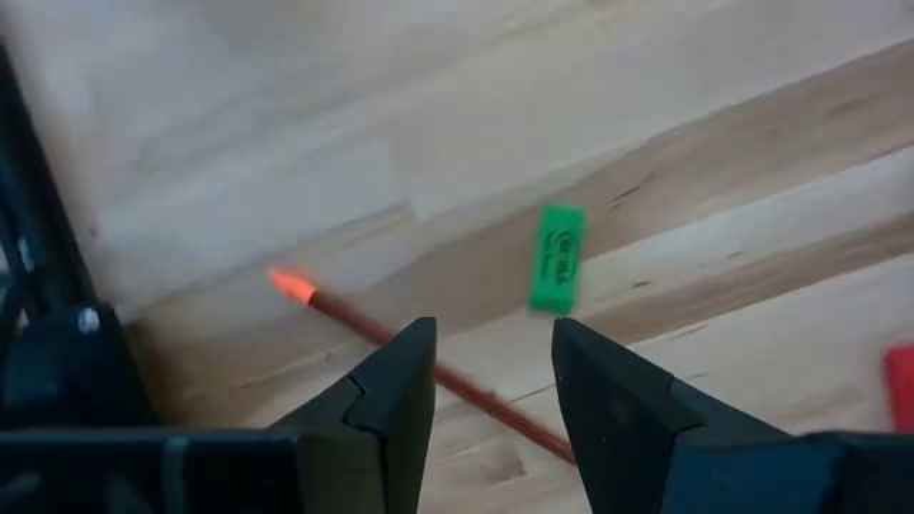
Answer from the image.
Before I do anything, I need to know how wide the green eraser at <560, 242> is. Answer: roughly 1.9 cm
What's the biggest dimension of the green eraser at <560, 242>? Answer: Roughly 4.8 cm.
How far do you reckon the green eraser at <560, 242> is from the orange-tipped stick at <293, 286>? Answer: Just about 12.7 cm.
